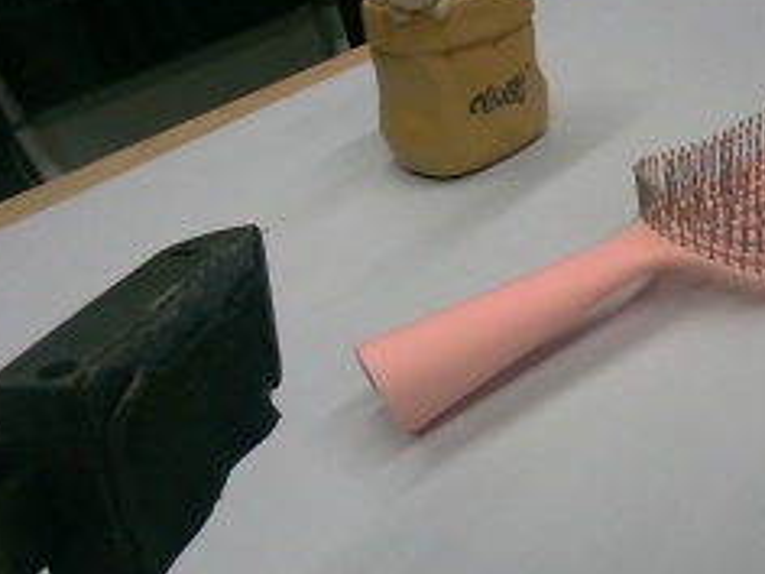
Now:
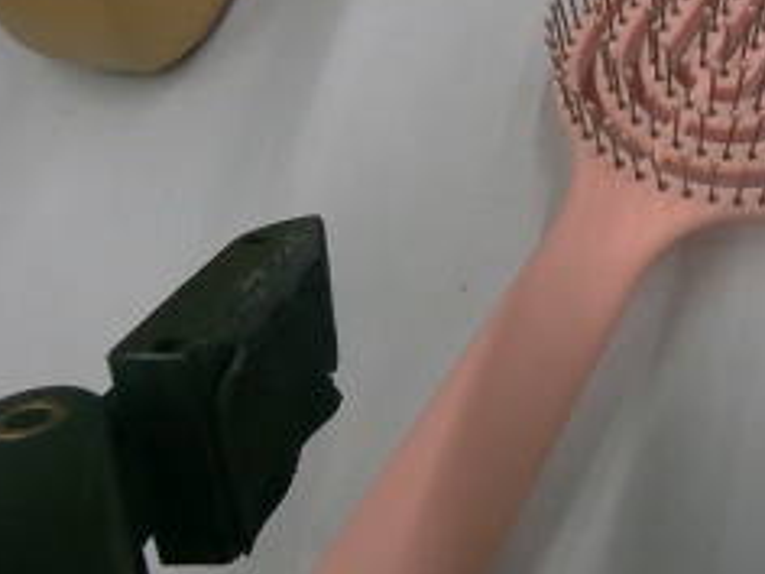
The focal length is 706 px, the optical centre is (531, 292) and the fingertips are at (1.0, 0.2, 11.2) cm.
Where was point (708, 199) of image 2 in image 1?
[707, 256]
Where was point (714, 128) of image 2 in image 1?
[711, 235]
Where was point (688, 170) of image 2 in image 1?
[696, 243]
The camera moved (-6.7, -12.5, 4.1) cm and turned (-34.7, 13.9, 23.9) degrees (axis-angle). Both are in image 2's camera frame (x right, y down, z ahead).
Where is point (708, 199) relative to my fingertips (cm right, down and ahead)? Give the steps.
Same point in image 1: (707, 256)
Lens distortion: small
With the camera's turn undone = (707, 256) rotated by (34.7, -13.9, -23.9) degrees = (412, -286)
Shift in y = -286 - 199 = -485 px
Pixels from centre = -286 - 292 = -578 px
Depth = (focal length * move down - pixels from centre * move ahead) / shift = (706 * (-12.5) - (-578) * 4.1) / (-485) = (-8825 - (-2369.8)) / (-485) = -6455.2 / (-485) = 13.3 cm
Right of the camera = (x - centre x) * depth / focal length = (708 - 531) * 13.3 / 706 = 3.3 cm
Down from the camera = (y - centre y) * depth / focal length = (199 - 292) * 13.3 / 706 = -1.8 cm
From the fingertips = (right, down, depth) - fingertips = (3.3, -1.8, 13.3) - (1.0, 0.2, 11.2) = (2.3, -2.0, 2.1) cm
Would closing now pinch that exact spot? no
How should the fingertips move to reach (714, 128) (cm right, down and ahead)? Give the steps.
Same point in image 1: (711, 235)
Lens distortion: small
With the camera's turn undone = (711, 235) rotated by (34.7, -13.9, -23.9) degrees = (406, -321)
Shift in y = -321 - 128 = -449 px
Pixels from centre = -321 - 292 = -613 px
Depth = (focal length * move down - pixels from centre * move ahead) / shift = (706 * (-12.5) - (-613) * 4.1) / (-449) = (-8825 - (-2513.3)) / (-449) = -6311.7 / (-449) = 14.1 cm
Right of the camera = (x - centre x) * depth / focal length = (714 - 531) * 14.1 / 706 = 3.7 cm
Down from the camera = (y - centre y) * depth / focal length = (128 - 292) * 14.1 / 706 = -3.3 cm
From the fingertips = (right, down, depth) - fingertips = (3.7, -3.3, 14.1) - (1.0, 0.2, 11.2) = (2.7, -3.5, 2.9) cm
Would closing now pinch that exact spot? no
